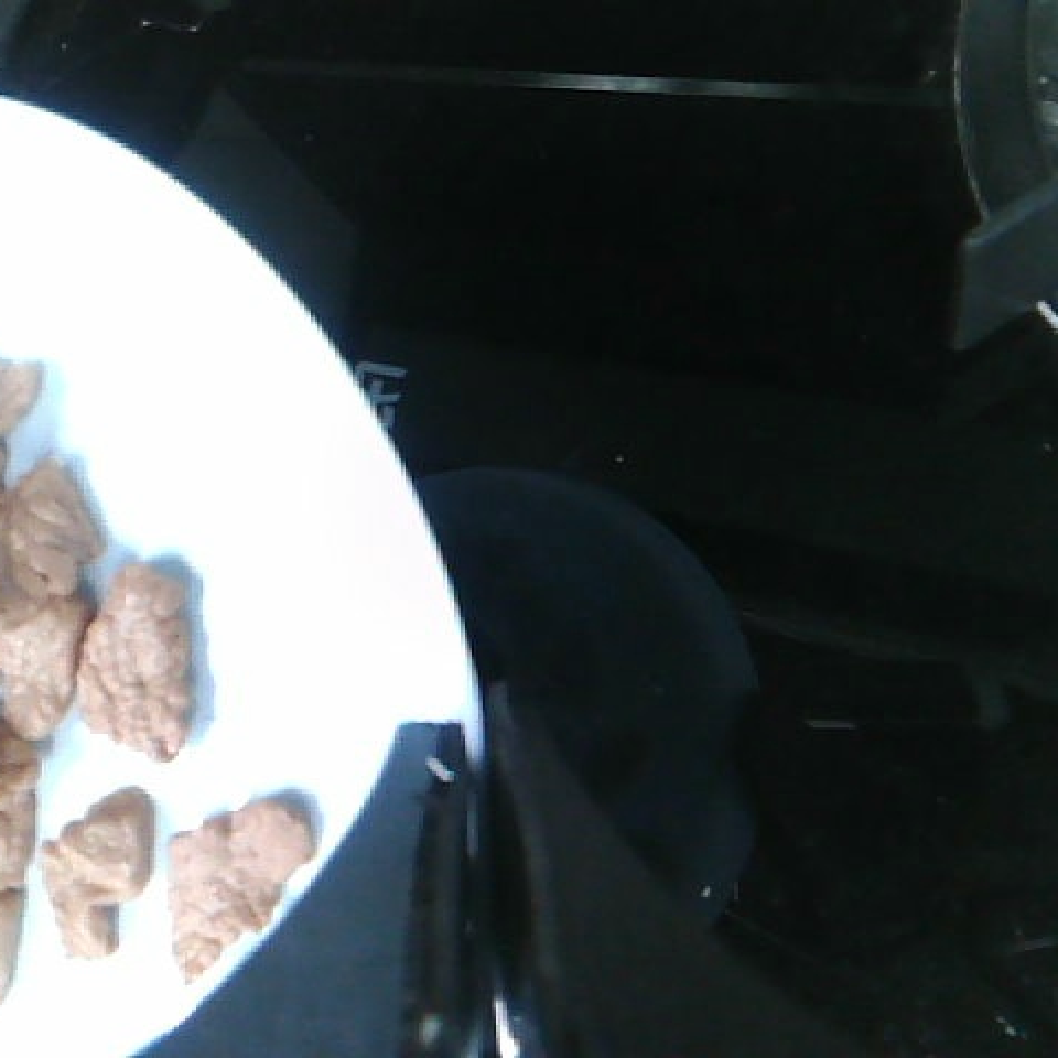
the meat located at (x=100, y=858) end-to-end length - 2.0 cm.
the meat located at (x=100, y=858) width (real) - 1.4 cm.
